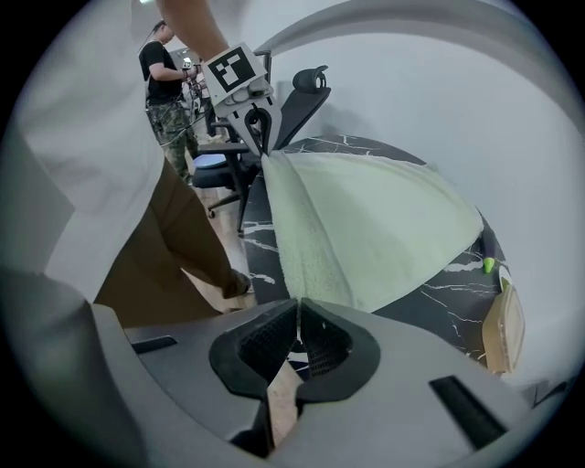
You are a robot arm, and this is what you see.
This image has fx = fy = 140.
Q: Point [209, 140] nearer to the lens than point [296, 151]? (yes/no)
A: No.
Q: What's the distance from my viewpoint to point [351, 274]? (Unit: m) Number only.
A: 0.133
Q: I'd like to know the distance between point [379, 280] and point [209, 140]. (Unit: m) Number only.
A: 3.336
